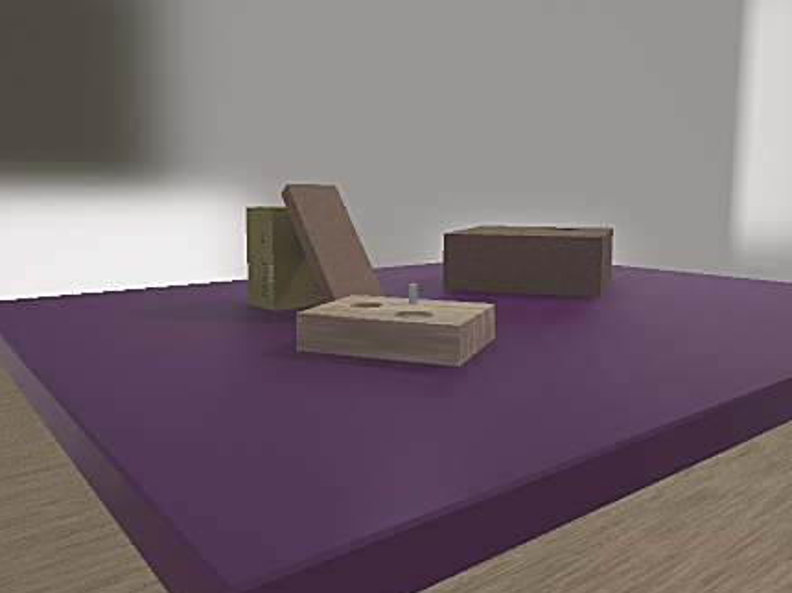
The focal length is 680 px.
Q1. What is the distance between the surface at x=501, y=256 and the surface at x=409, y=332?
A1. 34.2 cm

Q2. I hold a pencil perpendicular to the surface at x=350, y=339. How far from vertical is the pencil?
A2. 90°

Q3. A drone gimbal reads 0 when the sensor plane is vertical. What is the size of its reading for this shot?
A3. 9°

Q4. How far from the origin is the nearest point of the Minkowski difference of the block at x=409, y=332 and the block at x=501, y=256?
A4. 24.5 cm

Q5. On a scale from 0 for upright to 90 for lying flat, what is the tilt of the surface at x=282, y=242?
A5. 0°

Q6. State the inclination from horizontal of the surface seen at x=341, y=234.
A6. 52°

